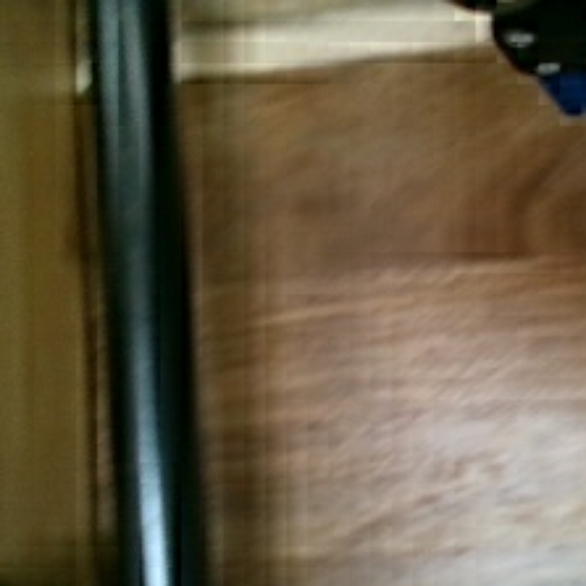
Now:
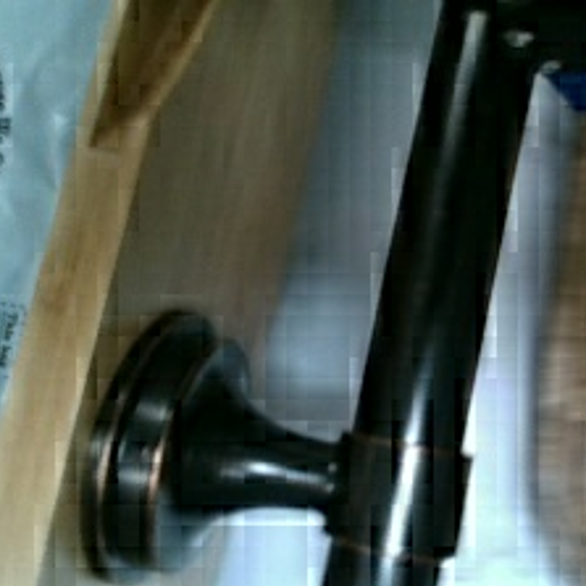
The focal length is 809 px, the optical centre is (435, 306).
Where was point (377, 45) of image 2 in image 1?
out of view
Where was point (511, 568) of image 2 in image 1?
out of view
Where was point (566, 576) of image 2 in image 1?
out of view
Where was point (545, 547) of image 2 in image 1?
out of view
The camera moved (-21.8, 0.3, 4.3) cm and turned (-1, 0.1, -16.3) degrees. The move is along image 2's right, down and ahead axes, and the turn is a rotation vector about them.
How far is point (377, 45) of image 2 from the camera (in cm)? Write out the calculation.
Same point in image 1: out of view, so can't triangulate
Depth ≈ 23.7 cm
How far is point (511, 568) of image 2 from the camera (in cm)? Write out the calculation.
Same point in image 1: out of view, so can't triangulate
Depth ≈ 21.4 cm
